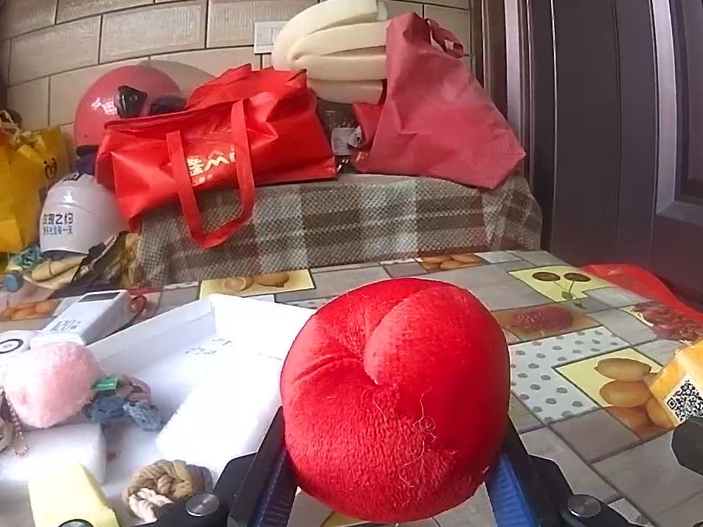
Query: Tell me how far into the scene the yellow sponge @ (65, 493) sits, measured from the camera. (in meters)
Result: 0.171 m
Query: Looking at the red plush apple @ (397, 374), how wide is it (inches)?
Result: 2.0 in
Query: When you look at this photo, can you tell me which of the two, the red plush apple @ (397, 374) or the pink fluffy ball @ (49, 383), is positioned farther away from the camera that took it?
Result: The pink fluffy ball
